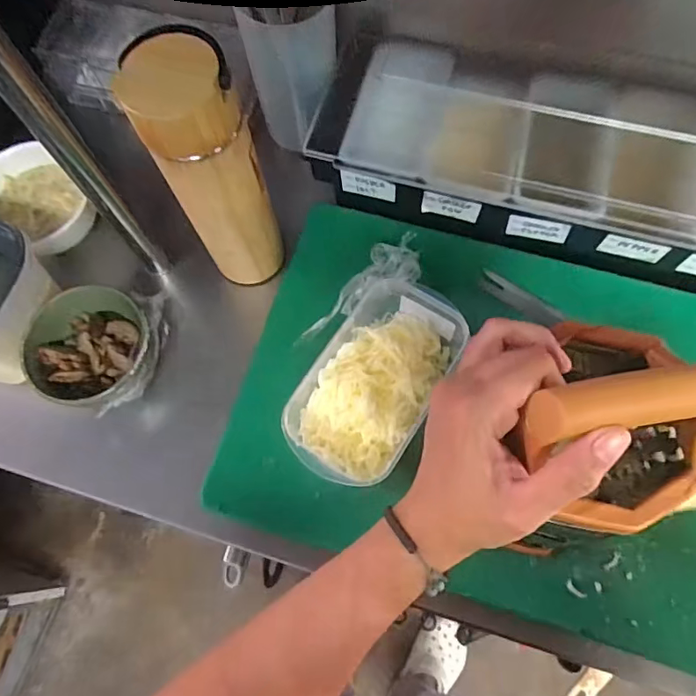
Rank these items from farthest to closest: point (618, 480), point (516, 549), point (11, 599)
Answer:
point (11, 599) > point (516, 549) > point (618, 480)

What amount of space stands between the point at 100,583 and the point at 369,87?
4.279ft

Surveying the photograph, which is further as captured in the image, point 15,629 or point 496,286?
point 15,629

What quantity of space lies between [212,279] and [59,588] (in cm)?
105.6

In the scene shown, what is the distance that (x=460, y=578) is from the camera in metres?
0.40

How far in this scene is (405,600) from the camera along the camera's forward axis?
0.27m

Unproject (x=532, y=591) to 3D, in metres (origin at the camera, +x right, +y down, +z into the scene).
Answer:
(0.138, 0.182, 0.394)

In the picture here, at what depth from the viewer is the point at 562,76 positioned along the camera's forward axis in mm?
463

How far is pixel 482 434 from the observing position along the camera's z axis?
24.6 centimetres

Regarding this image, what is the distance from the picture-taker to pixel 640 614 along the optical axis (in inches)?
15.22

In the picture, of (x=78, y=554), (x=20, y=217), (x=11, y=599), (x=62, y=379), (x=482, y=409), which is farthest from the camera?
(x=78, y=554)

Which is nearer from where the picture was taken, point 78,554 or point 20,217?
point 20,217

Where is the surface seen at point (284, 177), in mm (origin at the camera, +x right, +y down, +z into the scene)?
(-73, -195, 605)

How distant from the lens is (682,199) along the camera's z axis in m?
0.45

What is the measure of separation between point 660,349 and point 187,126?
0.971 feet

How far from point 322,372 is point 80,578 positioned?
1.22m

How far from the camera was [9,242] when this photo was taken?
1.397ft

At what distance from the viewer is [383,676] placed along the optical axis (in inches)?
45.51

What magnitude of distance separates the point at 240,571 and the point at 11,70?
507 mm

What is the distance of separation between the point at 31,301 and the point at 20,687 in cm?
120.8

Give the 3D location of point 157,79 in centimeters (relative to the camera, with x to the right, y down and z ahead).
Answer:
(-11.2, -15.9, 31.1)

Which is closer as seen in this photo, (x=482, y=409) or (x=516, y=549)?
(x=482, y=409)

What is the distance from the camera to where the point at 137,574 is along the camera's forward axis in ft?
4.17
